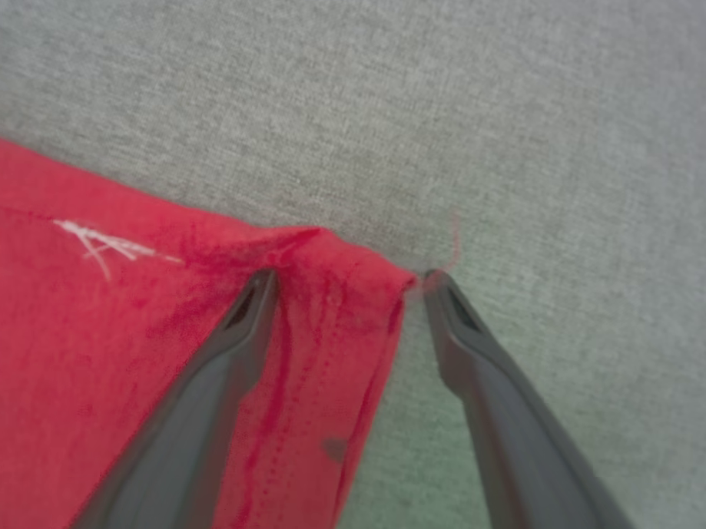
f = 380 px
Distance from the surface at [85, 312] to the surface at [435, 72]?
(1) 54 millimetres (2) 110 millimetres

2

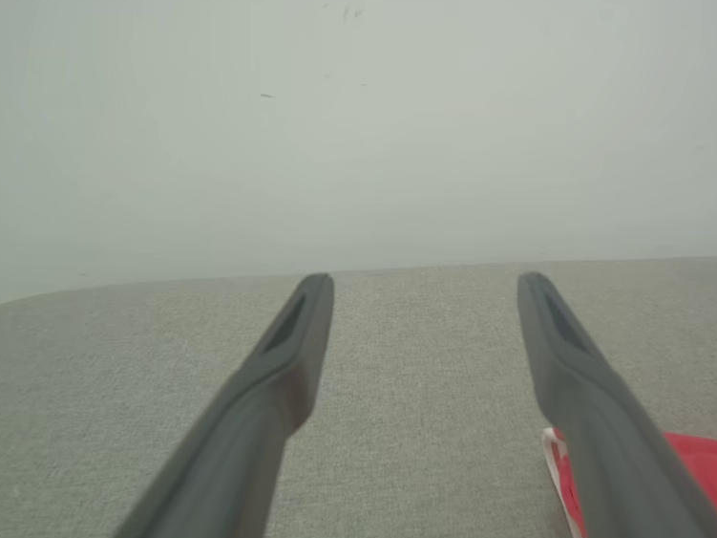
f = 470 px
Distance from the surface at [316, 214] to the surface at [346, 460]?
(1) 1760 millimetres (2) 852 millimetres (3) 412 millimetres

3

